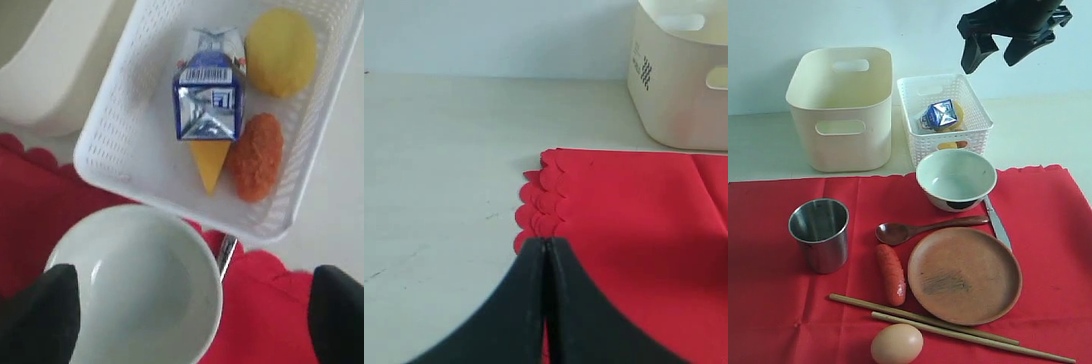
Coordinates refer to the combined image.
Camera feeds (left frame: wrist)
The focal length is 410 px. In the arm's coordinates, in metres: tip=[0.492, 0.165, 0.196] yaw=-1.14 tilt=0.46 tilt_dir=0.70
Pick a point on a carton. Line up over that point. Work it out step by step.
Carton: at (209, 97)
Going straight down, the gripper lands at: (223, 244)
Offset right in the picture ≈ -0.008 m
Offset up in the picture ≈ 0.102 m
Picture right, in the arm's axes = (cos(yaw), sin(yaw)) = (cos(-1.14), sin(-1.14)) = (0.418, -0.909)
Picture up, in the arm's axes = (-sin(yaw), cos(yaw)) = (0.909, 0.418)
Move = offset right · picture right + offset up · picture up = -0.008 · (0.418, -0.909) + 0.102 · (0.909, 0.418) = (0.089, 0.050) m
Target = tip + move = (0.492, 0.165) + (0.089, 0.050) = (0.581, 0.215) m
Distance to move = √(0.089² + 0.050²) = 0.102 m
Lined up before the move (within 0.02 m)? 0.102 ≥ 0.02, so no
